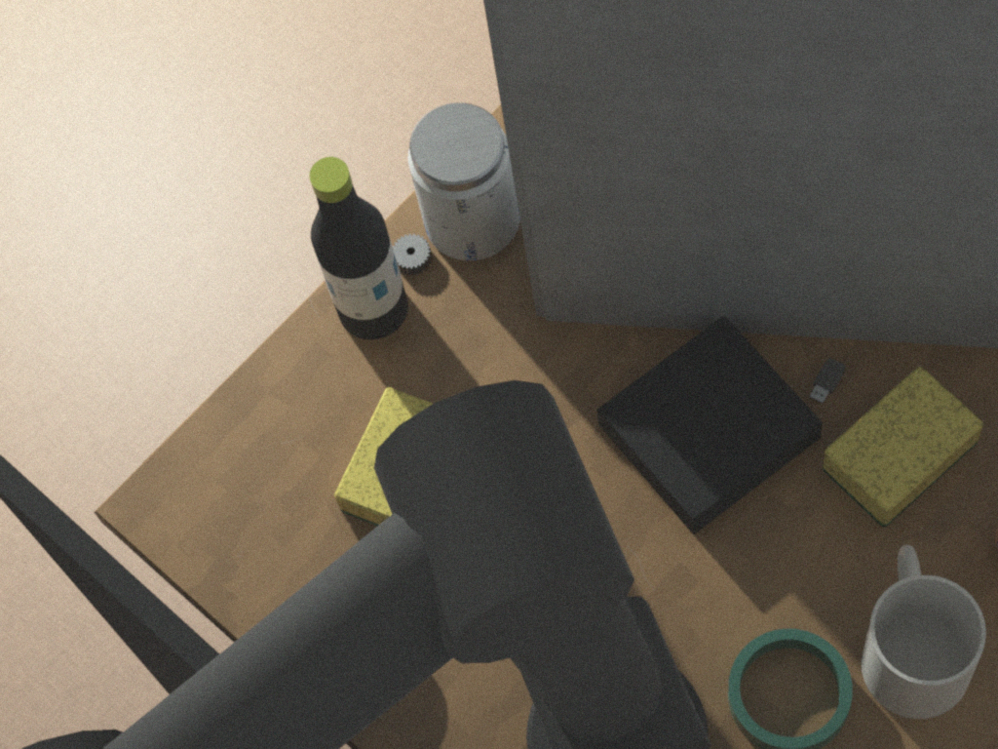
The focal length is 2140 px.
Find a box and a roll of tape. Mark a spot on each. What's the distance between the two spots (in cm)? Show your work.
Box: at (709, 424), depth ≈ 169.8 cm
Roll of tape: at (797, 643), depth ≈ 164.0 cm
Offset across the image ≈ 17.7 cm
Depth offset = 169.8 − 164.0 = 5.8 cm
Distance = √(offset across the image² + depth offset²) = √(17.7² + 5.8²) = 18.6 cm
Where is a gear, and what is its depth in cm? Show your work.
Location: (412, 255)
Edge pixels: (408, 236), (418, 274)
Apparent span = √((418 − 408)² + (274 − 236)²) = 39 px
Actual span ≈ 3.4 cm
Depth = focal length × actual span / apparent span = 2140 × 3.4 / 39 = 186.6 cm
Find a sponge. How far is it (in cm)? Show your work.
Location: (902, 446)
Edge pixels: (848, 495), (954, 397)
Apparent span = √((954 − 848)² + (495 − 397)²) = 144 px
Actual span ≈ 11.3 cm
Depth = focal length × actual span / apparent span = 2140 × 11.3 / 144 = 167.9 cm
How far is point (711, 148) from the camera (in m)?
1.49
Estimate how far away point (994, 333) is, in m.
1.72
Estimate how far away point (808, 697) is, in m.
1.64
